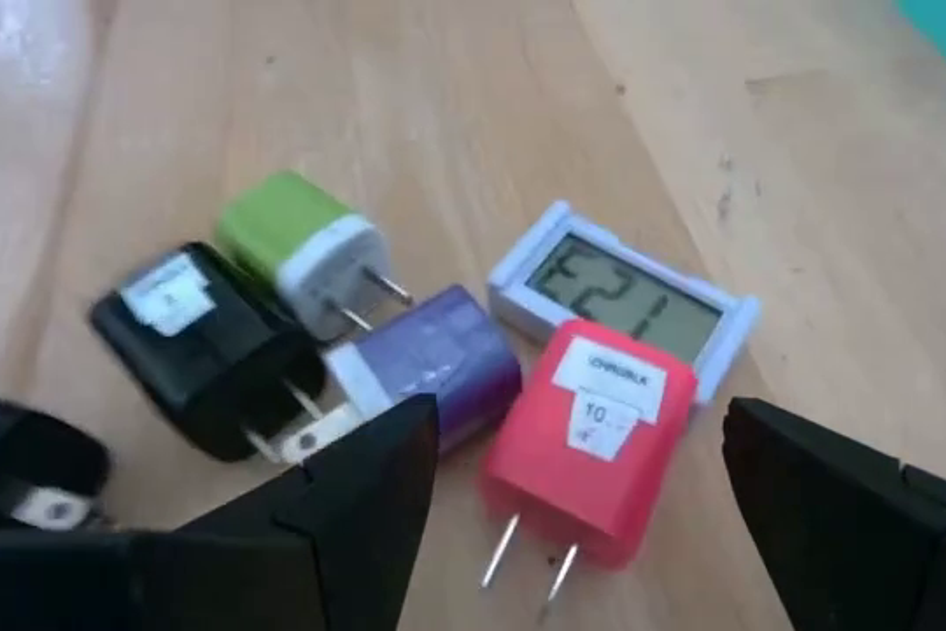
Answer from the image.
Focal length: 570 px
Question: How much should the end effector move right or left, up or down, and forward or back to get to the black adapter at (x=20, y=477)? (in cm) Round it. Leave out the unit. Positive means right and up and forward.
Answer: (-11, -1, +0)

